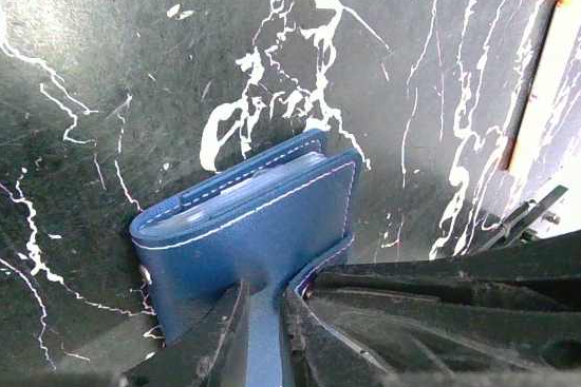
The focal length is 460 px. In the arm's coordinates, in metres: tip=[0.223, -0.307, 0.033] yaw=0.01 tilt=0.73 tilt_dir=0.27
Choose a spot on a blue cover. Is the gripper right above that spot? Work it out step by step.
Blue cover: at (258, 244)
Spot straight below the gripper: (256, 286)
Offset right in the picture ≈ 0.001 m
Offset up in the picture ≈ 0.018 m
Picture right, in the arm's axes = (cos(yaw), sin(yaw)) = (cos(0.01), sin(0.01)) = (1.000, 0.010)
Picture up, in the arm's axes = (-sin(yaw), cos(yaw)) = (-0.010, 1.000)
Move = offset right × picture right + offset up × picture up = 0.001 × (1.000, 0.010) + 0.018 × (-0.010, 1.000) = (0.001, 0.018) m
Goal = tip + move = (0.223, -0.307) + (0.001, 0.018) = (0.224, -0.289) m
Length of the move = √(0.001² + 0.018²) = 0.018 m
Lined up (within 0.02 m)? 0.018 < 0.02, so yes
